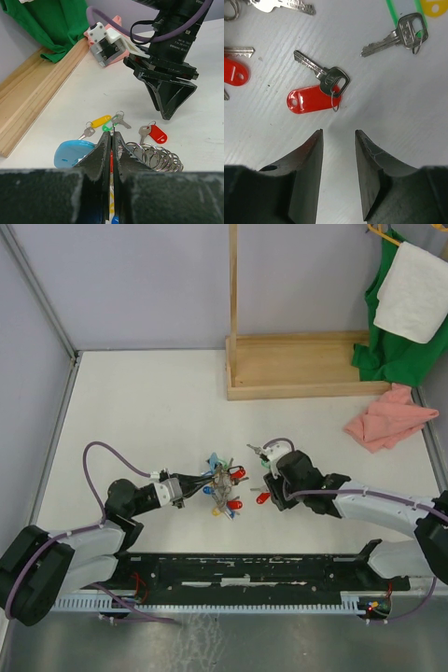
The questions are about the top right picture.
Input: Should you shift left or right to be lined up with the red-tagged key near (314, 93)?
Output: left
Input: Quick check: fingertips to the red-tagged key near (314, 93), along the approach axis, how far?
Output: Something like 30 mm.
